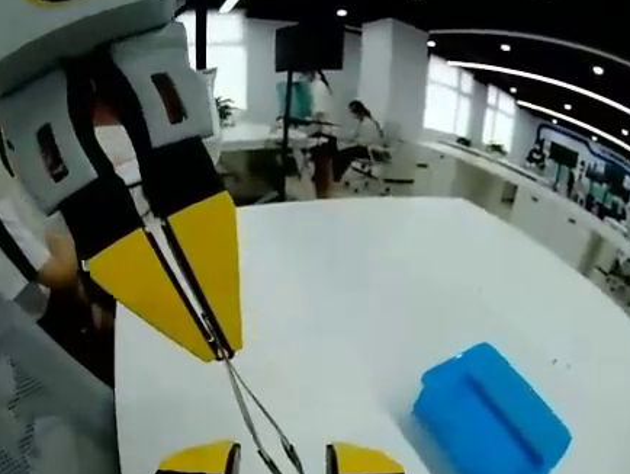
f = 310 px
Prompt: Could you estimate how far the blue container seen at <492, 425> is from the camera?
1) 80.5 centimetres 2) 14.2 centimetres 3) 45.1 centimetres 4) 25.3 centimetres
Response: 4

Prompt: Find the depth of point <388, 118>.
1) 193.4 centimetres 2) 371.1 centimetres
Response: 2

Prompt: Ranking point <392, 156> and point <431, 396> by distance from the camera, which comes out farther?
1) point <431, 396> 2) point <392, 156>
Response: 2

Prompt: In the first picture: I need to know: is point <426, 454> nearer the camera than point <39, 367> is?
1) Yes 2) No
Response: 2

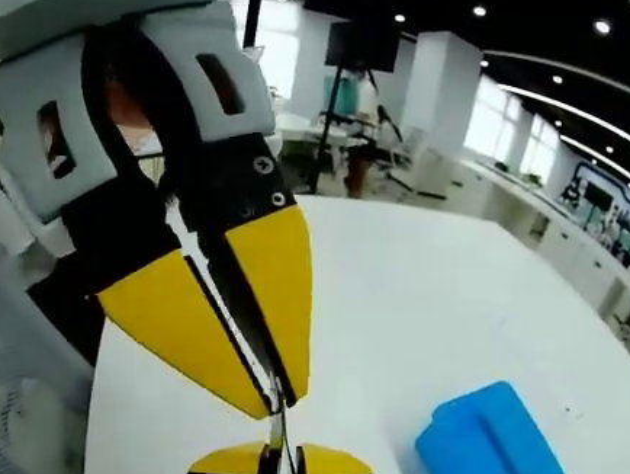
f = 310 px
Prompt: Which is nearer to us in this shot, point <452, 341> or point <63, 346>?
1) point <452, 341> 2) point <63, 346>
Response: 2

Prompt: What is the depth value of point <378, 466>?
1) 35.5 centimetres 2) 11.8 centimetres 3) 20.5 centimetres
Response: 3

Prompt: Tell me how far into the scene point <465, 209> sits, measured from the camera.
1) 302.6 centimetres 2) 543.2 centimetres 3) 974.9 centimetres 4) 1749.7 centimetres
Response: 1

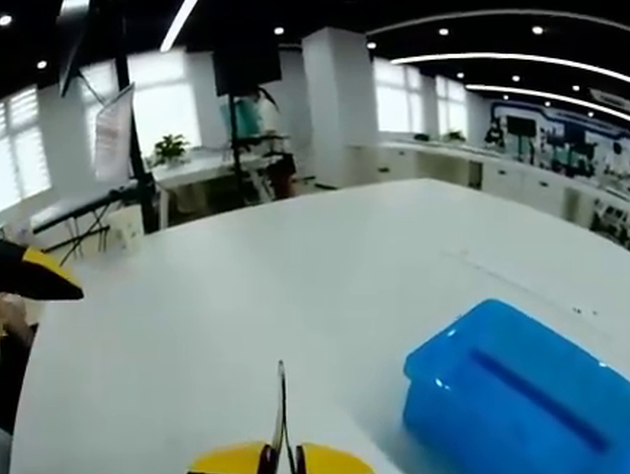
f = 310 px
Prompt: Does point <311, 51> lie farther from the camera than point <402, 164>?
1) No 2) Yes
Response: 2

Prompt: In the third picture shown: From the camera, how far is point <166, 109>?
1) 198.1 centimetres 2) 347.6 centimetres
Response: 2

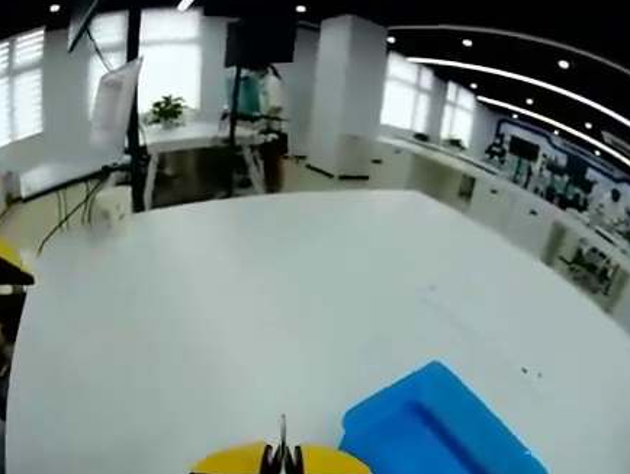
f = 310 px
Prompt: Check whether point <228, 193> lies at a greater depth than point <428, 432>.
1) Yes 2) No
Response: 1

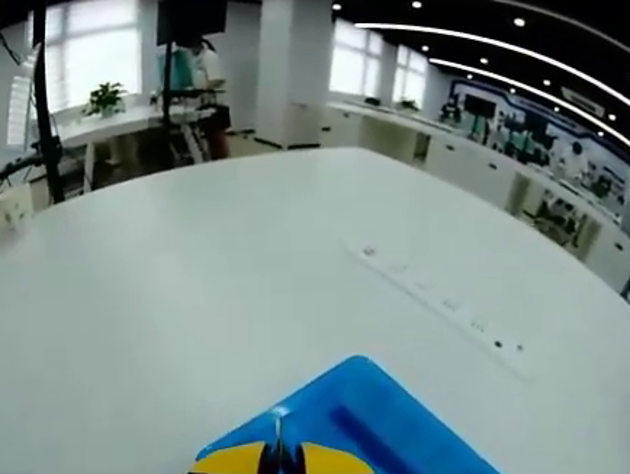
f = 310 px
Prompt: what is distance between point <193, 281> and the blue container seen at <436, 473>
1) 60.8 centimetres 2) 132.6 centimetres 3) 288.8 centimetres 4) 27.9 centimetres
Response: 4

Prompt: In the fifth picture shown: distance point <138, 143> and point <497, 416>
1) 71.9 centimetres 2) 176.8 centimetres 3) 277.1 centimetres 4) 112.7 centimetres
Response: 3

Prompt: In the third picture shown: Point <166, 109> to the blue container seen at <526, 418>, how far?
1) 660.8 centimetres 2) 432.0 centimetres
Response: 2

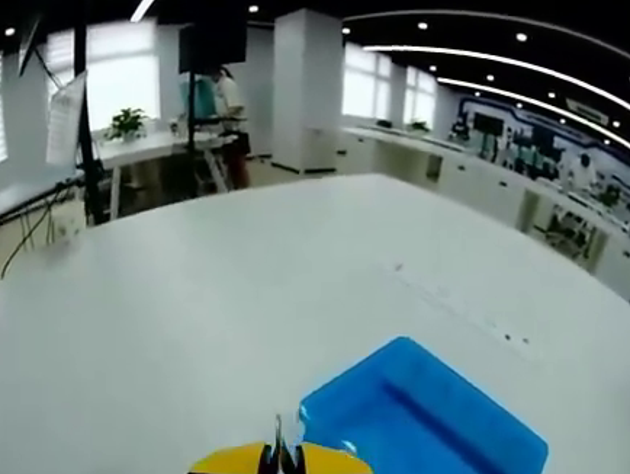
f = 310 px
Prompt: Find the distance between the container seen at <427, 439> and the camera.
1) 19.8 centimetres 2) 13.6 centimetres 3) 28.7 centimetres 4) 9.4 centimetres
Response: 1

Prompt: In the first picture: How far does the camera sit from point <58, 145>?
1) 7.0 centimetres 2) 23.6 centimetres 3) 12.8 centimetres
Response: 1

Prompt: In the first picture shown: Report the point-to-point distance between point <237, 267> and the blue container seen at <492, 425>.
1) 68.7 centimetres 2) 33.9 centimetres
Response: 2

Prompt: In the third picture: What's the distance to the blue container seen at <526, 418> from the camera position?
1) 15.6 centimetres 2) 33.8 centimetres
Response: 1

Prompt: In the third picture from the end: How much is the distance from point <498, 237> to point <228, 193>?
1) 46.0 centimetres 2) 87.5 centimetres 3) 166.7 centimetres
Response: 3

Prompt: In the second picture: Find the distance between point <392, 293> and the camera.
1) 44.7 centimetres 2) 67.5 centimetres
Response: 1

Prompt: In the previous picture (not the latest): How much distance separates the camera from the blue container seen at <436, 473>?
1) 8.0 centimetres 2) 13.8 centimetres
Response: 2

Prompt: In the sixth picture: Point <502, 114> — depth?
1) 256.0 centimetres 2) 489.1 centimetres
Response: 2

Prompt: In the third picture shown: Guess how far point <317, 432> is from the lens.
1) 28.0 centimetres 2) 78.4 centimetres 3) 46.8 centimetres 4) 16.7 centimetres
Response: 4

